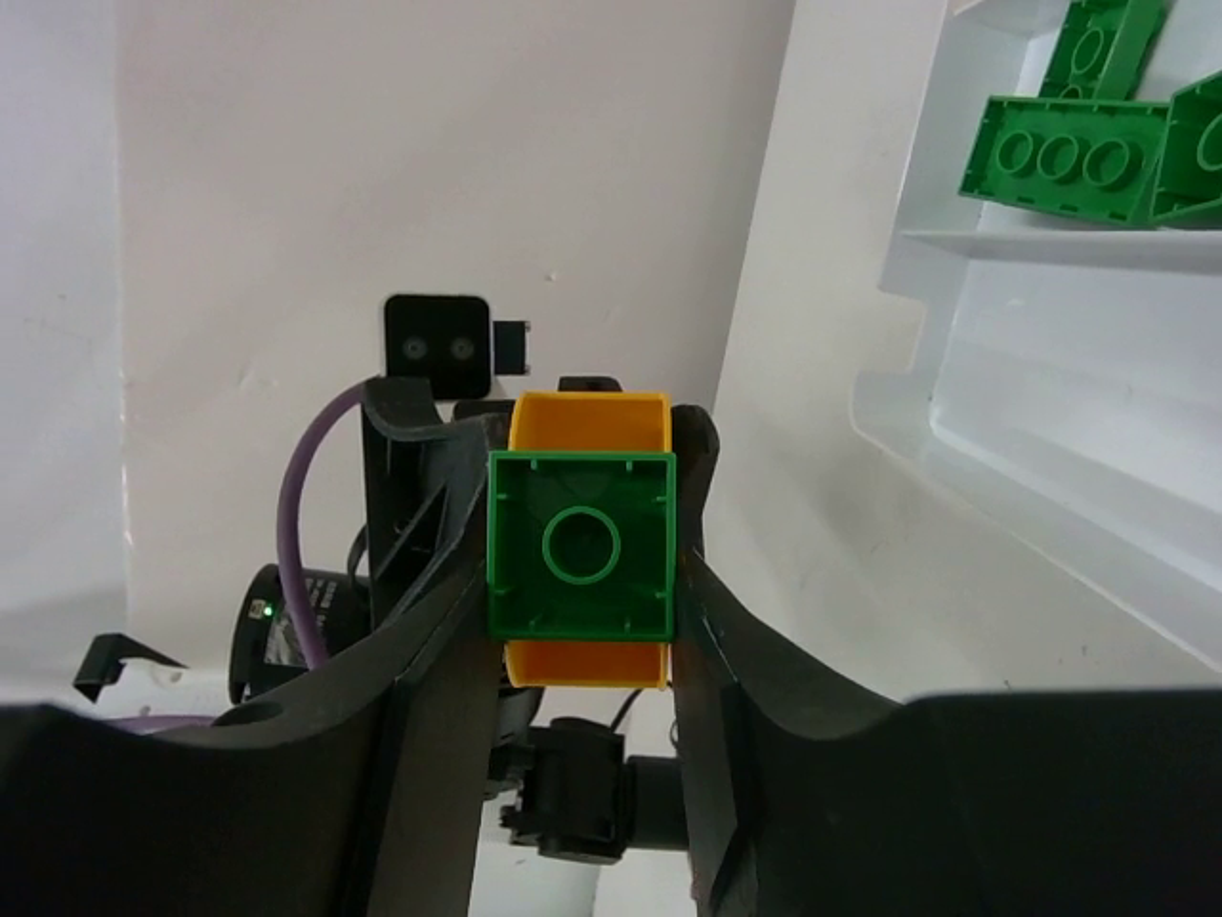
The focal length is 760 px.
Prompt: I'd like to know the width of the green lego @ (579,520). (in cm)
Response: 3.1 centimeters

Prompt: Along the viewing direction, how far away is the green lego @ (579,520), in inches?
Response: 5.1 inches

